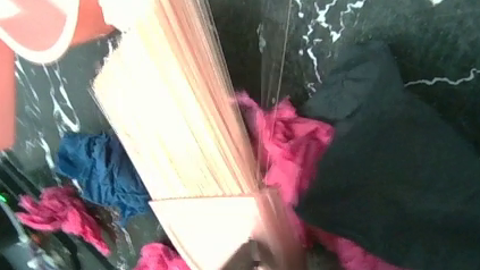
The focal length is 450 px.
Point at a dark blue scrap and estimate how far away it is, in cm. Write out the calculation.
Position in the image: (95, 160)
Edge pixels: (65, 134), (144, 212)
Apparent size = √((144 − 65)² + (212 − 134)²) = 111 px
Actual size ≈ 5.7 cm
Distance = focal length × actual size / apparent size = 450 × 5.7 / 111 = 23.1 cm
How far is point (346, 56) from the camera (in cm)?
11.8
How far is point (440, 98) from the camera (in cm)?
11.0
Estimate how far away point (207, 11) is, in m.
0.146
